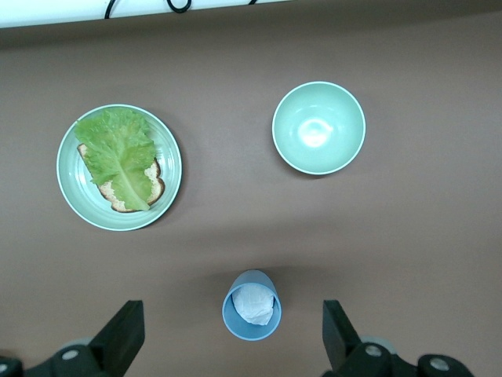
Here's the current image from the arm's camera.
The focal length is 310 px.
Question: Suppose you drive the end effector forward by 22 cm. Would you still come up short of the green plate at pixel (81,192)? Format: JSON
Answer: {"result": true}

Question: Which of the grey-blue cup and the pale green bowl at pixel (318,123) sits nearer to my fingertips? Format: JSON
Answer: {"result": "grey-blue cup"}

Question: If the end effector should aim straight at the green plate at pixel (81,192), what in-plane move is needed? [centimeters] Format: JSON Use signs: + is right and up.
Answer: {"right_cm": -27.3, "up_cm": 3.2}

